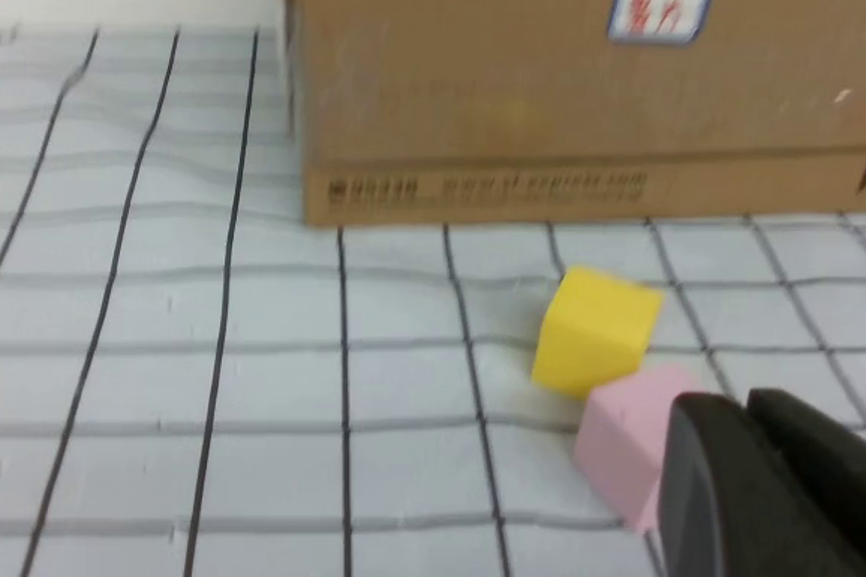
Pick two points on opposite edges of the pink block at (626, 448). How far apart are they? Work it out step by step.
Actual size ≈ 4.8 cm
Opposite edges: (607, 503), (656, 366)
Size in pixels = √((656 - 607)² + (503 - 366)²) = 145 px
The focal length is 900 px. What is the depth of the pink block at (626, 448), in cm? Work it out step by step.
Depth = focal length · actual size / size in pixels = 900 · 4.8 / 145 = 29.8 cm
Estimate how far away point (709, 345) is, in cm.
36.3
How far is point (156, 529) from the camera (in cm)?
28.7
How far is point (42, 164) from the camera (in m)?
0.437
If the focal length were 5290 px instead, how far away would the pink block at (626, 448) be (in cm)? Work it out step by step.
Depth = focal length · actual size / size in pixels = 5290 · 4.8 / 145 = 175.1 cm
